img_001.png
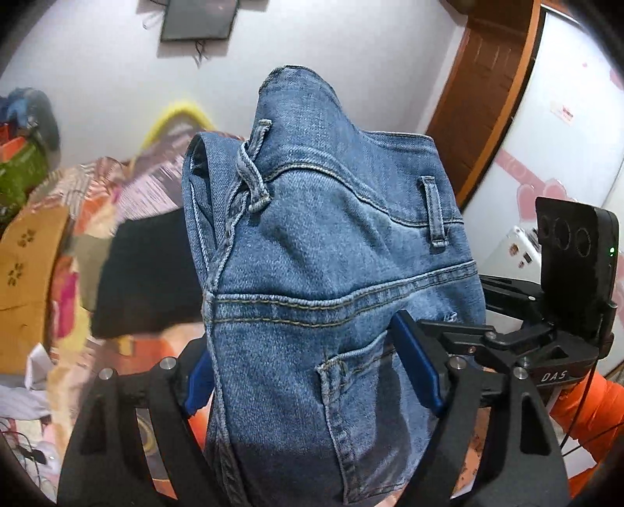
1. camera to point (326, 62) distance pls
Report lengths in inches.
49.1
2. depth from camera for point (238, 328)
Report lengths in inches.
3.0
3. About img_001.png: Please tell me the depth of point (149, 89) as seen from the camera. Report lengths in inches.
34.9
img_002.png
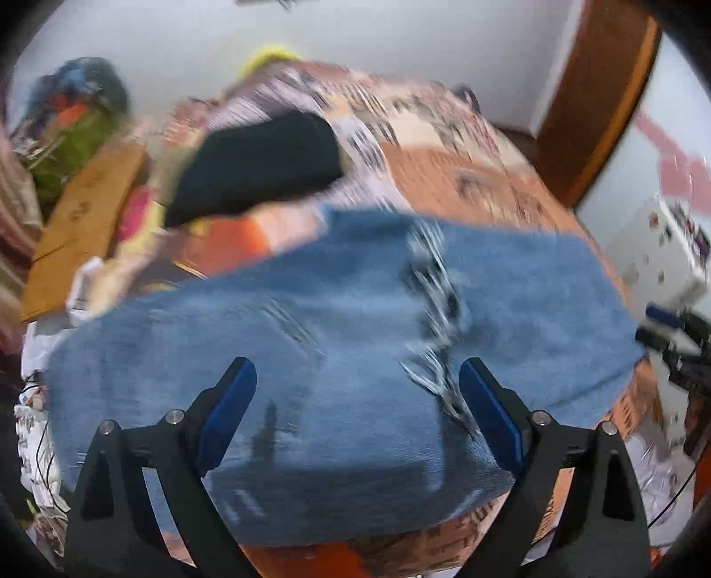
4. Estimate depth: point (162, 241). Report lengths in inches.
11.1
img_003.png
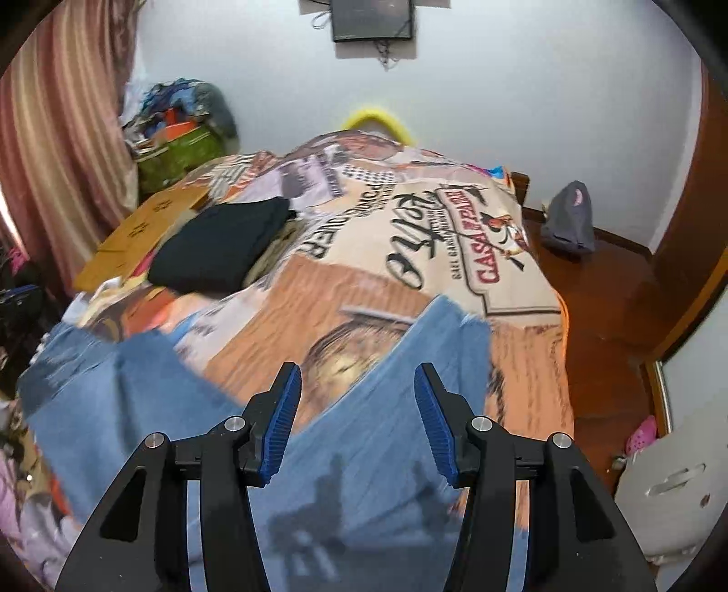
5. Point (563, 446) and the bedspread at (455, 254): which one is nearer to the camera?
point (563, 446)
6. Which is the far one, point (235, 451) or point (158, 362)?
point (158, 362)
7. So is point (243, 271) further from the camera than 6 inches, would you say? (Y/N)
Y
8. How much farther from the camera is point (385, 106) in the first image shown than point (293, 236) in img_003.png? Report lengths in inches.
48.4
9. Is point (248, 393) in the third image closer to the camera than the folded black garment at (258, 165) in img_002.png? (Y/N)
Y
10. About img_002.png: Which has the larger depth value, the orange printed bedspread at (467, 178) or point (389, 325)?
orange printed bedspread at (467, 178)
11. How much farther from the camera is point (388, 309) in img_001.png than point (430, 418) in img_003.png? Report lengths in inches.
1.2
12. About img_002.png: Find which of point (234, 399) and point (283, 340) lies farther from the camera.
point (283, 340)
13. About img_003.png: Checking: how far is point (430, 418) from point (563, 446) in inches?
1.8
